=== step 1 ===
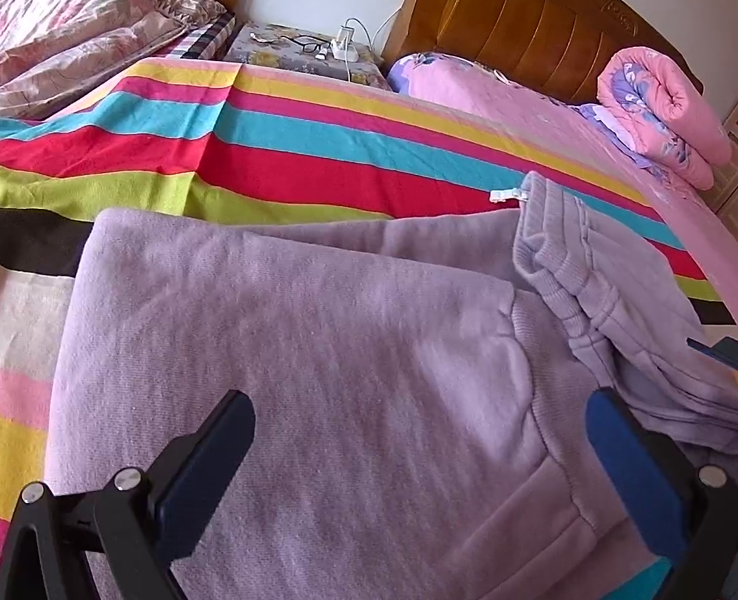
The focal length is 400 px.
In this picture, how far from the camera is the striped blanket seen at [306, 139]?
approx. 324 mm
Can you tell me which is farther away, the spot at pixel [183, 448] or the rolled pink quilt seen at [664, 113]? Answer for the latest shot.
the rolled pink quilt seen at [664, 113]
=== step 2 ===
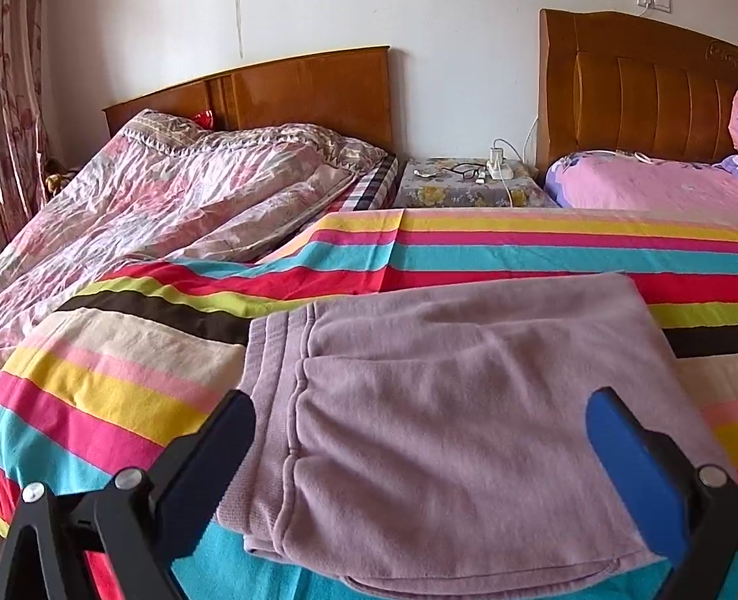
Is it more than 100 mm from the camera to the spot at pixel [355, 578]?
yes
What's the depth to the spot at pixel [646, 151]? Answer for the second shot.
approx. 1231 mm
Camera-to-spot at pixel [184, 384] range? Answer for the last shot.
approx. 326 mm
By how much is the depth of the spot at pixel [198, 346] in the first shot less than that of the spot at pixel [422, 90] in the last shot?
1307 mm
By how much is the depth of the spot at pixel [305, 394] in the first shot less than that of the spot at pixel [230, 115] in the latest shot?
1420 mm
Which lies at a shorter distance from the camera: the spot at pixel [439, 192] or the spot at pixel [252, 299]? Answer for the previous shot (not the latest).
the spot at pixel [252, 299]
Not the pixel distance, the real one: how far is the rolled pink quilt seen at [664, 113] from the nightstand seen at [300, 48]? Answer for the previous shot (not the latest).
approx. 1304 mm
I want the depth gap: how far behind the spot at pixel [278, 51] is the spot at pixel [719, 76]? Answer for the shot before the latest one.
approx. 436 mm
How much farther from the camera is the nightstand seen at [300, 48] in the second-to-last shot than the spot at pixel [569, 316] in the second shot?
759 mm
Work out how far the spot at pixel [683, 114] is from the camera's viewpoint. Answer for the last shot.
approx. 1115 mm
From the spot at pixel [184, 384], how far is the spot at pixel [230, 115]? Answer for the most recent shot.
approx. 1586 mm
